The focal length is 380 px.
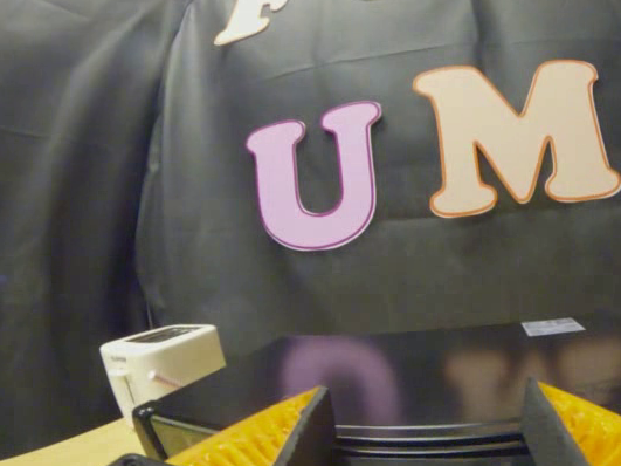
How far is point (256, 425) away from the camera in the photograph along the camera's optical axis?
0.122 m

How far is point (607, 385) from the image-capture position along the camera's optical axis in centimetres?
13.6

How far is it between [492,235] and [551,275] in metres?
0.131

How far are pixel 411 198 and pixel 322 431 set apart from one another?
1.853ft

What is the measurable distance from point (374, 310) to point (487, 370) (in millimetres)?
480

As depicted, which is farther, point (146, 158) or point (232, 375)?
point (146, 158)

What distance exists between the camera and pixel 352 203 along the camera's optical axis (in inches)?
27.61

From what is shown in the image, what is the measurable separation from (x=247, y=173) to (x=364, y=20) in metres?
0.467

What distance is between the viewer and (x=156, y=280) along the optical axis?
3.056ft

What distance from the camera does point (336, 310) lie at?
717 millimetres

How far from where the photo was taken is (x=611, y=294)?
0.501 meters

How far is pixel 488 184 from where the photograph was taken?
0.590 meters

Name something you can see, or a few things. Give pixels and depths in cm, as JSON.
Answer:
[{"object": "toaster oven", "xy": [449, 379], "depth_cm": 20.1}]

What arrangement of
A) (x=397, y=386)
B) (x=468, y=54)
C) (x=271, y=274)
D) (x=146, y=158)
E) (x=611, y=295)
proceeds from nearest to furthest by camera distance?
(x=397, y=386) → (x=611, y=295) → (x=468, y=54) → (x=271, y=274) → (x=146, y=158)

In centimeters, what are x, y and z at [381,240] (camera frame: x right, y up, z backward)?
(12.6, -1.5, -67.3)

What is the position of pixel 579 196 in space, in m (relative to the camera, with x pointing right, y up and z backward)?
(0.444, 0.077, -0.526)

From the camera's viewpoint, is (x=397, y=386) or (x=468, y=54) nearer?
(x=397, y=386)

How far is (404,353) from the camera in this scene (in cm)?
27.3
